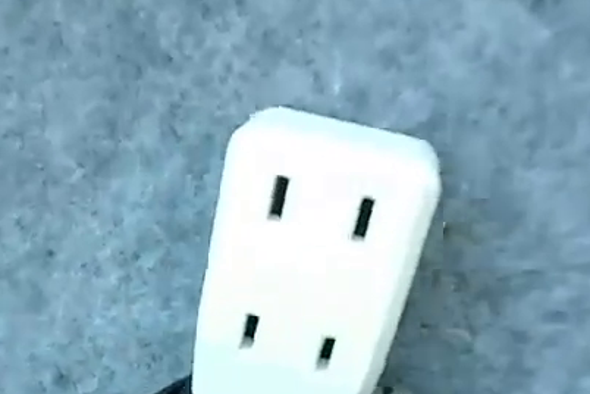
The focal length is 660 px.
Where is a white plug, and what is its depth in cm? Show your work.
Pixel: (328, 200)
Edge pixels: (209, 263), (402, 306)
Span in the image = √((402 − 209)² + (306 − 263)²) = 198 px
Real span ≈ 2.9 cm
Distance from the camera = focal length × real span / span in the image = 660 × 2.9 / 198 = 9.7 cm
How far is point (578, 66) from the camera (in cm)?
9.5
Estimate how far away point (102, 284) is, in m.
0.126
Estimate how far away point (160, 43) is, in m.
0.107
